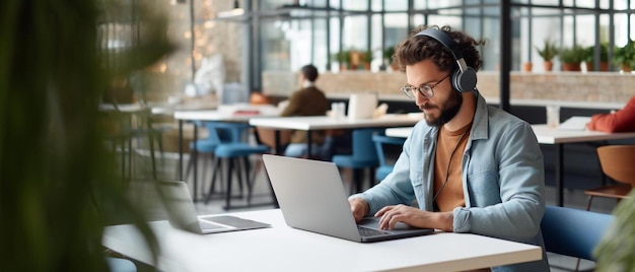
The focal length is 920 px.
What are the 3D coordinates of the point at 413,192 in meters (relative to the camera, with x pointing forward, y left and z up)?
(3.00, -0.31, -0.18)

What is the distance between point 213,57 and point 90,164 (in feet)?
51.9

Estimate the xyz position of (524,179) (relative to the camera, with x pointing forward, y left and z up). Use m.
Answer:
(2.55, -0.58, -0.12)

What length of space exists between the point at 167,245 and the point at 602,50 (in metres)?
10.6

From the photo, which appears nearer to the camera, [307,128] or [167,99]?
[167,99]

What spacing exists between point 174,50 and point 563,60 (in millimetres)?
10443

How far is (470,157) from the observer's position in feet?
8.94

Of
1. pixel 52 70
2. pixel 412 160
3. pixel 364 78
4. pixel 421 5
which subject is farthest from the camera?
pixel 421 5

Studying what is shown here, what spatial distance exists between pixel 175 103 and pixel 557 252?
7.65 feet

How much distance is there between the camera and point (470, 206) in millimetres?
2689

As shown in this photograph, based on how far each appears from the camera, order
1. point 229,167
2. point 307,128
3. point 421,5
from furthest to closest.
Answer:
point 421,5
point 229,167
point 307,128

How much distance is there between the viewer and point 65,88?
37 centimetres

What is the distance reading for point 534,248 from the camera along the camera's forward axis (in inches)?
86.7

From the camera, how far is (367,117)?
26.2ft

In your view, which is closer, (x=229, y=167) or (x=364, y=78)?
(x=229, y=167)

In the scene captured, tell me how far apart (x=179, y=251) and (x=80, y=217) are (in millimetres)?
45

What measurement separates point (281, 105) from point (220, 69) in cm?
599

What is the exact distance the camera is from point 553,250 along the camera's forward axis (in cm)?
259

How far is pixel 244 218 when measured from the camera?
2789 mm

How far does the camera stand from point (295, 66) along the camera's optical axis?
16172mm

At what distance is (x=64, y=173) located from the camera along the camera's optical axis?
361 millimetres

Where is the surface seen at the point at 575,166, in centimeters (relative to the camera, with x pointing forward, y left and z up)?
(922, -259, -31)

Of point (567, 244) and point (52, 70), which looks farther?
point (567, 244)
